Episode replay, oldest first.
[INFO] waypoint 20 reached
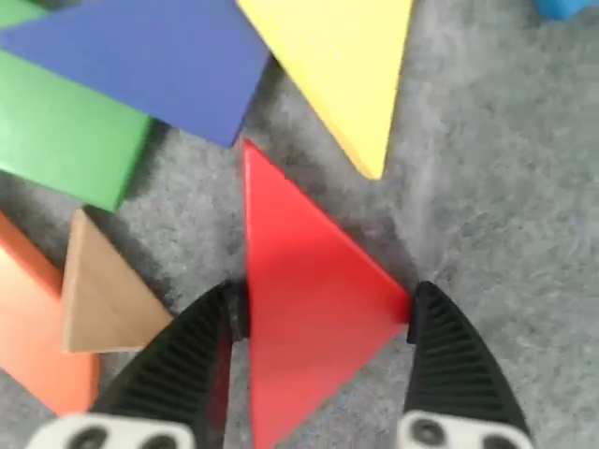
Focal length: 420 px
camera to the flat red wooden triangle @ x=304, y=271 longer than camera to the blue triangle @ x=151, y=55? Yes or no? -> Yes
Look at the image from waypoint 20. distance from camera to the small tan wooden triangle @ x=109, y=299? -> 10.7 centimeters
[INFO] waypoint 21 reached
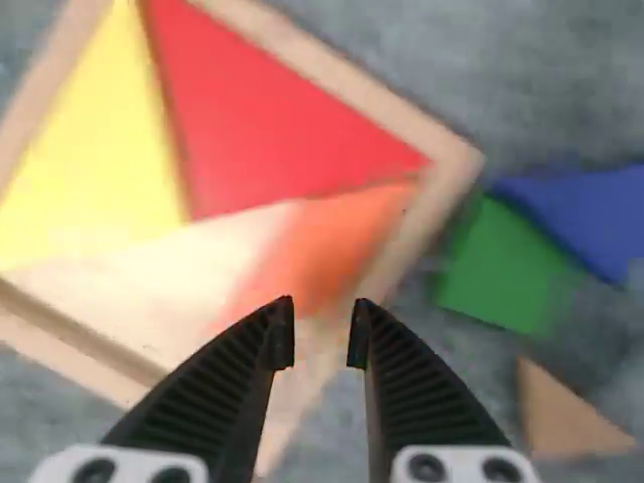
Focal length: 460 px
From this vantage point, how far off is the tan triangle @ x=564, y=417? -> 14.1 centimeters
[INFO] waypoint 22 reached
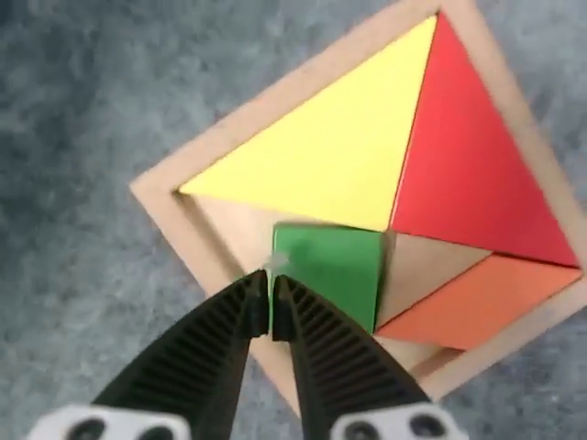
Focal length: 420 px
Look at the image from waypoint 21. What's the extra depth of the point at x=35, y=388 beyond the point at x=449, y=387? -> 6.0 centimeters
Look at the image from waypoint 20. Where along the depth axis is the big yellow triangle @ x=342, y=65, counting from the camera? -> 9.1 centimeters
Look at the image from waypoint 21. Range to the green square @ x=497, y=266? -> 13.8 centimeters
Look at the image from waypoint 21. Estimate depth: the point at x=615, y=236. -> 13.0 centimeters
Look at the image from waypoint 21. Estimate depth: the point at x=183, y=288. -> 14.5 centimeters
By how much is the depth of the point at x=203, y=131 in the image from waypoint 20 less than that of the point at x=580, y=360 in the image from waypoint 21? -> 5.5 centimeters
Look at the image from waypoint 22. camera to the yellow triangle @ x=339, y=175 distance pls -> 13.7 centimeters
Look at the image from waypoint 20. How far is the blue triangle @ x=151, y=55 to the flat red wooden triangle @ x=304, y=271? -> 6.0 centimeters
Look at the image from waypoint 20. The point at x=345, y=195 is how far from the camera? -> 11.2 centimeters
